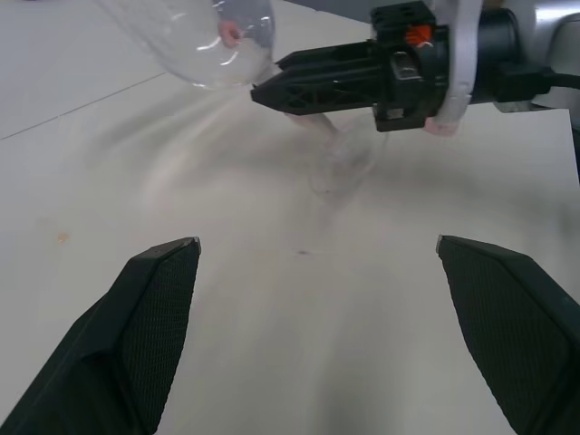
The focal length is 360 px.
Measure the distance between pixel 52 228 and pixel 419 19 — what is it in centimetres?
21.9

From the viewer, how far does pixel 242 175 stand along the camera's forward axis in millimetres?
250

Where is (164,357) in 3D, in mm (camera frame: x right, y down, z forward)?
(-27, 29, 75)

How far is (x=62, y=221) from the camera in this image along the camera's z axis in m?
0.196

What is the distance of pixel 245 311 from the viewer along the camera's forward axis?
0.570ft

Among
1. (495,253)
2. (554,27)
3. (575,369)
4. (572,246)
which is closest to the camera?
(575,369)

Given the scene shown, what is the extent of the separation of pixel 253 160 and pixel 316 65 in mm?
91

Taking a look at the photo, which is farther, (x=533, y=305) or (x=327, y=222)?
(x=327, y=222)

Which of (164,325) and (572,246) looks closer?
(164,325)

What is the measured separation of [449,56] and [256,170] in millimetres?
139

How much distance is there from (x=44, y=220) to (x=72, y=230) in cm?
1.8

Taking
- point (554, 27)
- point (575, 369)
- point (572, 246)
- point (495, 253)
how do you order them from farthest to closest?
point (572, 246)
point (554, 27)
point (495, 253)
point (575, 369)

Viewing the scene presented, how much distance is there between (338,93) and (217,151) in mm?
112

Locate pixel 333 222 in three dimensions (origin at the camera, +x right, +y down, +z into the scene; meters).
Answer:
(0.027, 0.001, 0.230)

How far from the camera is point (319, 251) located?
21.1cm

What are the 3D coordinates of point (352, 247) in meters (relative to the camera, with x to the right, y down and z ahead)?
(0.037, 0.017, 0.217)

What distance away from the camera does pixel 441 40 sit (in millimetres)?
169

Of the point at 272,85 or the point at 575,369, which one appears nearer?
the point at 575,369

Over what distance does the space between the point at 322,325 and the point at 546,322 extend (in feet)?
0.400

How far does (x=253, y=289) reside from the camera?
18.4 centimetres

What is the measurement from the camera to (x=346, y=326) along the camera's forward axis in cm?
17.7

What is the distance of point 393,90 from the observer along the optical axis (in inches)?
6.99

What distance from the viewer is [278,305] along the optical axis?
0.589ft
